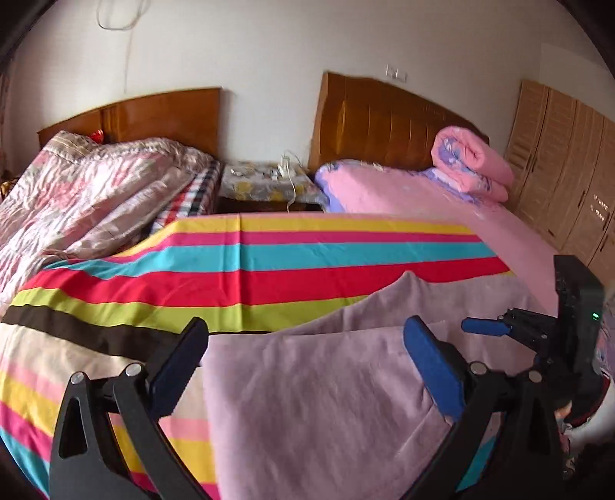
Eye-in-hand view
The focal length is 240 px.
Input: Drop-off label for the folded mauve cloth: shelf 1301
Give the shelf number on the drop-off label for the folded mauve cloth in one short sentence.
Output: The folded mauve cloth should go to shelf 1301.
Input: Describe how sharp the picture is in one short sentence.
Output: The picture is slightly soft, with fine details a little blurred.
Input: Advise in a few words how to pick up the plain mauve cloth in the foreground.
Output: Pinch an edge and lift gently.
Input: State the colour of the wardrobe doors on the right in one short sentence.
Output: The wardrobe doors are brown.
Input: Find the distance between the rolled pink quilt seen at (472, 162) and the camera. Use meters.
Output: 1.18 m
